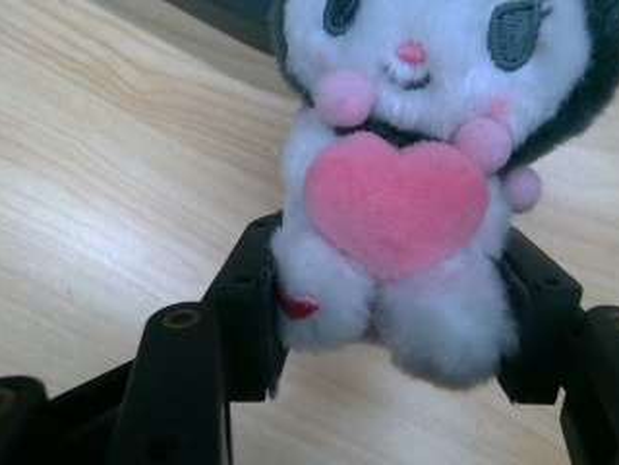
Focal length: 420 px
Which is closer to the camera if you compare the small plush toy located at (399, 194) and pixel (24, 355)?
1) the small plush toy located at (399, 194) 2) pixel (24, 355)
1
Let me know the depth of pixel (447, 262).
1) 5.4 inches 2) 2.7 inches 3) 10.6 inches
2
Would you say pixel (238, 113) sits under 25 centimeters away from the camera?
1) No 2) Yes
2
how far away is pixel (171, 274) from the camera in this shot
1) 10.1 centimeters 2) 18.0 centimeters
2
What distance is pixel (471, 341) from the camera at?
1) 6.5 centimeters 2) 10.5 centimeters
1
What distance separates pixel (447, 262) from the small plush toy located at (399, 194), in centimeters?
1.5 centimeters
